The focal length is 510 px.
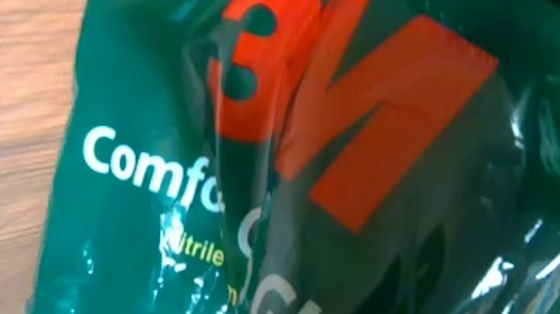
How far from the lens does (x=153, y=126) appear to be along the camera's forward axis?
0.139 meters

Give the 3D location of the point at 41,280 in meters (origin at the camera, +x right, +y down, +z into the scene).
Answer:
(-0.064, 0.033, 0.135)

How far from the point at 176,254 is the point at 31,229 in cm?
3.8

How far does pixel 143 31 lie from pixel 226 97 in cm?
2.6

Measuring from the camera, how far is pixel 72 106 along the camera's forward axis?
13.3 cm

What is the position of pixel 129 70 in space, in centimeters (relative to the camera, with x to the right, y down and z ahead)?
(-3.9, -2.2, 13.5)

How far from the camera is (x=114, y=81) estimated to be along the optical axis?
135 mm

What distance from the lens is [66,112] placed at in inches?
5.21

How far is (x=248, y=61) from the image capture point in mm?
138

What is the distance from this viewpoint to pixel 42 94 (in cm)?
13.1

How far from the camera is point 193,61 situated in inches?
5.44

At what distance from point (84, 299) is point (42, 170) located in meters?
0.037

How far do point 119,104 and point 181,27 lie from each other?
2.6 centimetres

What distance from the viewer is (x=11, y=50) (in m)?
0.128

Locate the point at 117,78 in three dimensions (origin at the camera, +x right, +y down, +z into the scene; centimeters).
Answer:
(-4.2, -2.0, 13.5)

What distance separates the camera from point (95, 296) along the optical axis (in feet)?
0.459
